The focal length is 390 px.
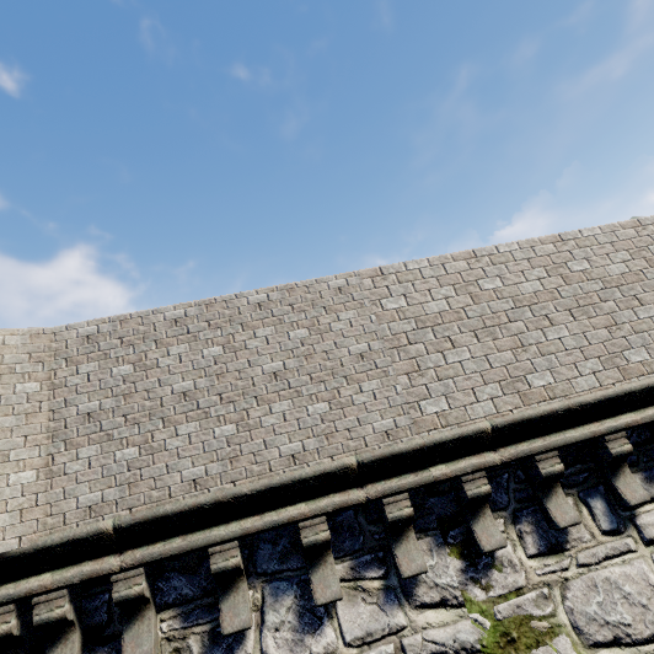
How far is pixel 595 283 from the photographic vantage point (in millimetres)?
6142

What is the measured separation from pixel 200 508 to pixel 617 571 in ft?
16.3

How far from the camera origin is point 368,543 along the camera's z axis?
478 cm

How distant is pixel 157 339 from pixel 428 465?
3.74 meters

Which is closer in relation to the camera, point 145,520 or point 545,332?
point 145,520

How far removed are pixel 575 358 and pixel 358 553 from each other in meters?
3.84

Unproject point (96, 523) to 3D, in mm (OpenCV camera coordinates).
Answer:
(-2452, 2081, 4088)

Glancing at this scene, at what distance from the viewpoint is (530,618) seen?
15.3 ft

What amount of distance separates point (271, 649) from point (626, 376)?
18.1ft

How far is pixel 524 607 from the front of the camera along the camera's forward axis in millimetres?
4714

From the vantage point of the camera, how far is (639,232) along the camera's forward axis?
21.9ft

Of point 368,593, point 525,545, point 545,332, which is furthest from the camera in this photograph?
point 545,332

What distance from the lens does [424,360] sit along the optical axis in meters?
5.31

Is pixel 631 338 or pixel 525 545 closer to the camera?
pixel 525 545

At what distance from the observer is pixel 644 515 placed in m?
5.30

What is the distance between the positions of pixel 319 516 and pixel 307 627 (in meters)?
1.14

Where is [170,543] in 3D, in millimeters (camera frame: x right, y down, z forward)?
(-1691, 2328, 4189)

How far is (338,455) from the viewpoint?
15.3 feet

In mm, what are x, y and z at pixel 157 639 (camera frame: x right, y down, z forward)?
(-1798, 3310, 4151)

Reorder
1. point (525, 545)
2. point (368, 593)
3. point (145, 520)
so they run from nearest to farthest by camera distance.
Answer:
point (145, 520) < point (368, 593) < point (525, 545)

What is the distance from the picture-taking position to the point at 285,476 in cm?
448

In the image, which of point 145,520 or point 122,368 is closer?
point 145,520

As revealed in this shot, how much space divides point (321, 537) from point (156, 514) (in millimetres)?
1806
